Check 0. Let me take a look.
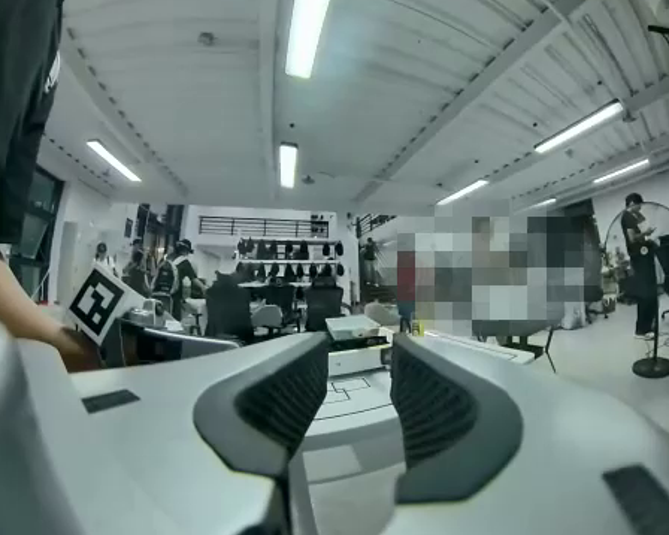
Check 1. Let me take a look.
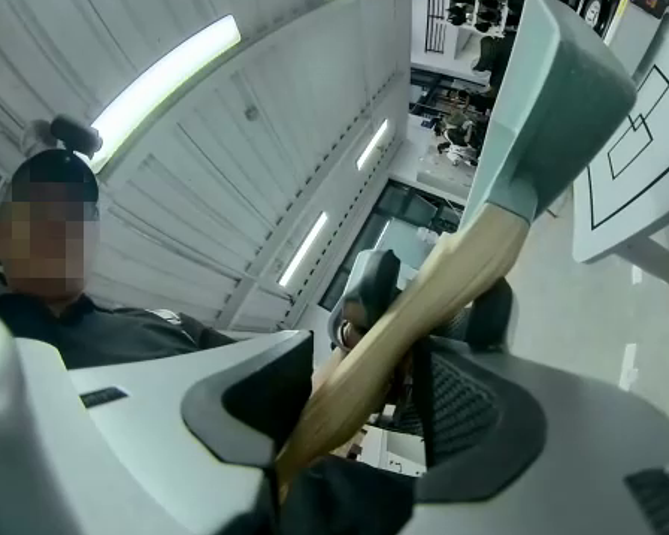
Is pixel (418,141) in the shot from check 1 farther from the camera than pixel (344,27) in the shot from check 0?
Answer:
yes
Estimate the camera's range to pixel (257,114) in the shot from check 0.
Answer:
~7.1 ft
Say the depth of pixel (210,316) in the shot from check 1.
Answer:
~8.8 ft
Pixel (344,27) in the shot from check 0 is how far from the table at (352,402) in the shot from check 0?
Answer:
~7.3 ft
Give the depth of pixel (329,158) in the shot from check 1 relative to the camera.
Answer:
~10.3 ft
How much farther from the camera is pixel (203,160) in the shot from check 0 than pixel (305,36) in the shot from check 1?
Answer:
4.8 ft
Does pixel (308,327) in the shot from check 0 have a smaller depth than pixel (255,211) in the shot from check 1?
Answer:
no
